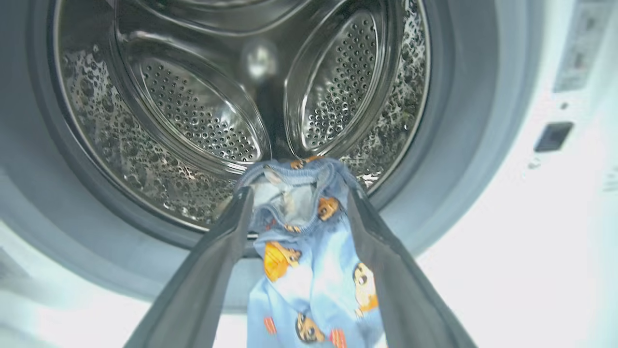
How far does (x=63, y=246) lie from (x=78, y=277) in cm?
3.0

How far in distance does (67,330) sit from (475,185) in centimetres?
36.2

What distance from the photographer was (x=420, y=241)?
0.605 feet

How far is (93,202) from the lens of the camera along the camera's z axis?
200mm

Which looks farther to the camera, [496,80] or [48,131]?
[48,131]

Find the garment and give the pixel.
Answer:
(309, 270)

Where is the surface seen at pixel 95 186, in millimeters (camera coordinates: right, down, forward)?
(-187, 16, 206)

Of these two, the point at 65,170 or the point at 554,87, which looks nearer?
the point at 554,87

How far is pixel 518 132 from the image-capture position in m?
0.126

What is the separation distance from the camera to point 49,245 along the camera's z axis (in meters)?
0.155

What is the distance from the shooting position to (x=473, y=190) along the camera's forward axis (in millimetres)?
147

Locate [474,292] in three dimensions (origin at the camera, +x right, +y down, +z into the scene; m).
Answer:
(0.157, 0.116, 0.217)

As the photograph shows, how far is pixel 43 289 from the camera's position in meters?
0.173

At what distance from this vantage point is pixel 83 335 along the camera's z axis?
215mm

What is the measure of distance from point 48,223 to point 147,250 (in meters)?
0.086

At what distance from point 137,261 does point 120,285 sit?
2.3 cm

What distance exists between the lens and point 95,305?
0.193 meters

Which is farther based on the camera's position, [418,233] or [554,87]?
[418,233]
